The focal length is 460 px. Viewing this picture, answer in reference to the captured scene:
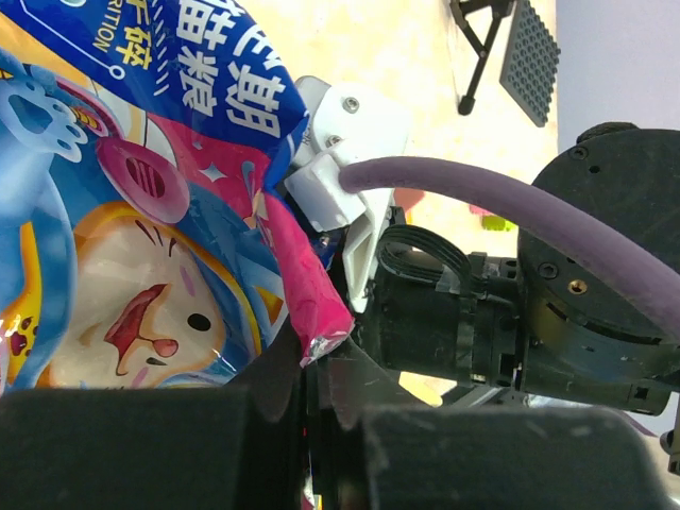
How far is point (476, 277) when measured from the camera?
19.0 centimetres

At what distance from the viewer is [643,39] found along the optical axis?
70.1 cm

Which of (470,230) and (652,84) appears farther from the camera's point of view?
(652,84)

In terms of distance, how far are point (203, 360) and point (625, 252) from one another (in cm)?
12.3

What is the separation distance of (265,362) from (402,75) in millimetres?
441

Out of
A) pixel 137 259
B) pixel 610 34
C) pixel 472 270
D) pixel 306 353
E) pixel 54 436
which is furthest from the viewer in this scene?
pixel 610 34

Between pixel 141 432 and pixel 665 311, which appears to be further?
pixel 665 311

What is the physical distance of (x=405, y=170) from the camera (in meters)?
0.11

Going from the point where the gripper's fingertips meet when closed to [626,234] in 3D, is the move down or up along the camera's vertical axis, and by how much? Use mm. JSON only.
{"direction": "up", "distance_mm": 24}

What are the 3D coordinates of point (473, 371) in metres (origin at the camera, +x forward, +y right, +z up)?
(0.189, 0.054, -0.047)

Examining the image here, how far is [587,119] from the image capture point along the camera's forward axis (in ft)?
2.54

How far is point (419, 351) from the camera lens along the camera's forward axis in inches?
7.68

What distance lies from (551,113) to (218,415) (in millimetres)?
802

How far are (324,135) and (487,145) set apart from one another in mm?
500

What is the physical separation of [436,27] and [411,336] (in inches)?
17.05

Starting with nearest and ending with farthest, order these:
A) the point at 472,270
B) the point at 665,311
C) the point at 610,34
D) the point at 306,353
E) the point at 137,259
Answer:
the point at 665,311, the point at 306,353, the point at 137,259, the point at 472,270, the point at 610,34

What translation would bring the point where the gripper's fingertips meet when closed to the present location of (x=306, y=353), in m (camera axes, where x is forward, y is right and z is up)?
(-0.049, 0.001, -0.002)

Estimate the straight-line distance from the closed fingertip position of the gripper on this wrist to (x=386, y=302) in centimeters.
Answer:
5.4

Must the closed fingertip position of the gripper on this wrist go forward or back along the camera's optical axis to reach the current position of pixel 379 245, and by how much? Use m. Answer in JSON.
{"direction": "forward", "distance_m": 0.041}

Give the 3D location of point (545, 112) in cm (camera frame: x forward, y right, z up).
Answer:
(69.4, 30.4, 21.2)

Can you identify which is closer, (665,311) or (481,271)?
(665,311)

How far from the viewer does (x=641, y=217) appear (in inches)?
4.48

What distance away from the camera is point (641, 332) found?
0.354ft

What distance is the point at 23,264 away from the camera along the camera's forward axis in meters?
0.14

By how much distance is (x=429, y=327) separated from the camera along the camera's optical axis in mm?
191

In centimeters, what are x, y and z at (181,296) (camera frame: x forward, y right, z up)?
(15.1, -5.3, -1.4)

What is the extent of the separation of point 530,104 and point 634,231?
62.3 cm
